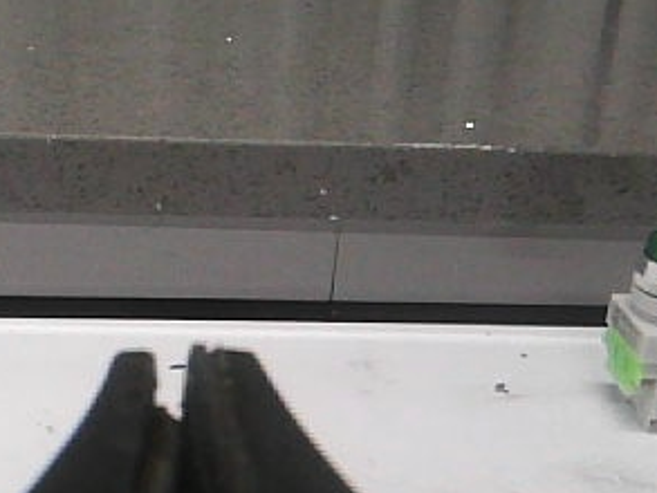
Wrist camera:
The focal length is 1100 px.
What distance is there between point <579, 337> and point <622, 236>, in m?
roughly 0.055 m

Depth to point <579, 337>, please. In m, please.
roughly 0.567 m

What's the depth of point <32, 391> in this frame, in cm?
roughly 47.1 cm

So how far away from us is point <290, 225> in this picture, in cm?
roughly 53.8 cm

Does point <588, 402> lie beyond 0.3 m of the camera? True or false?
true

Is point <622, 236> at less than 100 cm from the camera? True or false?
true

